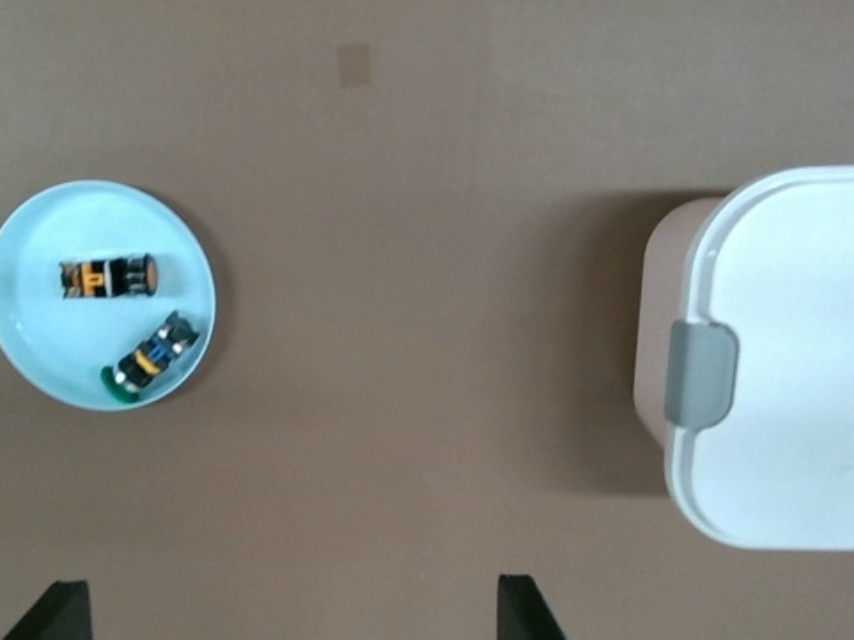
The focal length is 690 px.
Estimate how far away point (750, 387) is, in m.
0.398
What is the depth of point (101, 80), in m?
0.526
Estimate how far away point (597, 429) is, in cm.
57.5
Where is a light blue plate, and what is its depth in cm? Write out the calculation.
Position in the image: (59, 341)
Endpoints: (100, 181), (100, 410)
Span in the image = 410 − 181 = 229 px
Real span ≈ 18.5 cm
Depth = focal length × real span ÷ span in the image = 690 × 18.5 ÷ 229 = 55.7 cm
